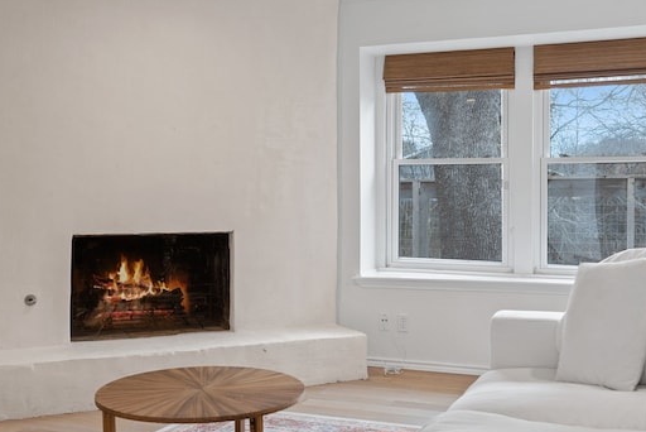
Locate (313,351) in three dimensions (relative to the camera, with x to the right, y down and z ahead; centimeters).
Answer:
(-5, 78, 438)

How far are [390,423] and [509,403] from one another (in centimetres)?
133

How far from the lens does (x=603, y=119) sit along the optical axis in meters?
4.67

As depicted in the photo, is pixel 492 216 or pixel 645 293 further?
pixel 492 216

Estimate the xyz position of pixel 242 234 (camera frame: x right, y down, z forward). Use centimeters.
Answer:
(-48, 11, 457)

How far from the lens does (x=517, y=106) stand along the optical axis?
4.79m

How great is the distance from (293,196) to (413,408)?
1.50 metres

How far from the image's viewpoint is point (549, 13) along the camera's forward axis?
4.42m

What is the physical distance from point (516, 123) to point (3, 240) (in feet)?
10.1

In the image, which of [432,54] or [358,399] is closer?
[358,399]

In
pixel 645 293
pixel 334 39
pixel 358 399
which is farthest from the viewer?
pixel 334 39

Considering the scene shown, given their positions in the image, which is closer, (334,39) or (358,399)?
(358,399)

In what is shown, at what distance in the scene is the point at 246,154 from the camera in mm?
4566

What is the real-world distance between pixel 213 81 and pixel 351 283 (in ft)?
4.94

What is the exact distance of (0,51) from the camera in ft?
13.1

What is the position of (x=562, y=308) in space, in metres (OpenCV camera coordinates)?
(1.38, 0.54, 4.45)

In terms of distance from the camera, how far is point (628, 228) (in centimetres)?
460

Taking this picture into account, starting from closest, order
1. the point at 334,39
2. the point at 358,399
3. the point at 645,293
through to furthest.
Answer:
the point at 645,293 < the point at 358,399 < the point at 334,39

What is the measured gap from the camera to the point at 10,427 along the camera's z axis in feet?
11.8

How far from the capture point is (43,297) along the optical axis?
4121 mm

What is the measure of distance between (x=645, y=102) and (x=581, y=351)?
8.03 ft

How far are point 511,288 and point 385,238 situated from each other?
93cm

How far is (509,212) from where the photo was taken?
4.82 meters
